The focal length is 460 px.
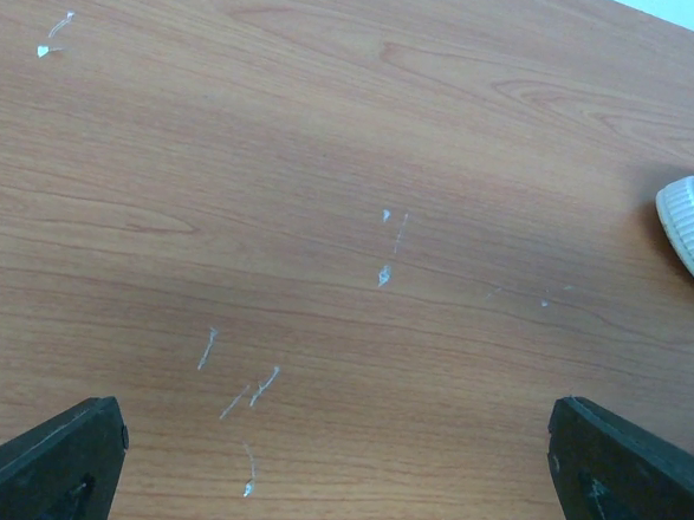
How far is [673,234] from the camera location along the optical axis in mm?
311

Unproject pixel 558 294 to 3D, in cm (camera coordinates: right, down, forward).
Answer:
(12.7, 2.1, 28.0)

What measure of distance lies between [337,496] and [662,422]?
0.19 meters

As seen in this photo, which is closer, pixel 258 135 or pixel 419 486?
pixel 419 486

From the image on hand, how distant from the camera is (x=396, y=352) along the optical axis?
0.23 metres

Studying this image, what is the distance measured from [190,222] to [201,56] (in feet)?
0.39

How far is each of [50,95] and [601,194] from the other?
35.4cm

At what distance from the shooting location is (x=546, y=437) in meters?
0.23

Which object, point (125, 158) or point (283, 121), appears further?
point (283, 121)

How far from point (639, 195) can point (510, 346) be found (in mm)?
190

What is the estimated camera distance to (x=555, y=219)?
1.014ft

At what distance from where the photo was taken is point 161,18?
280mm

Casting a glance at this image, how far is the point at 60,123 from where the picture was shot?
22.7 centimetres

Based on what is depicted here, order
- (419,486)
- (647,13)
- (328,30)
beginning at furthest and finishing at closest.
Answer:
1. (647,13)
2. (328,30)
3. (419,486)

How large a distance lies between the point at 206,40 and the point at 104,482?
267 mm

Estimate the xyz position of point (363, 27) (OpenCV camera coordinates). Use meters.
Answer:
(0.012, -0.171, 0.339)

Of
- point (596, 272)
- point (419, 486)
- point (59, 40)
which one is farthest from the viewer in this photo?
point (596, 272)

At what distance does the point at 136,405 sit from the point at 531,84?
0.36 m

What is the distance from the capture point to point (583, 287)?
11.37 inches

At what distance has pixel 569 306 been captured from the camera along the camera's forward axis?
0.912 ft

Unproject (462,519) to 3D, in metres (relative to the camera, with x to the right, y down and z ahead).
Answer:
(0.051, 0.114, 0.202)

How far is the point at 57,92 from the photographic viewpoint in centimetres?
23.4

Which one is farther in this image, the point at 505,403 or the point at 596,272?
the point at 596,272
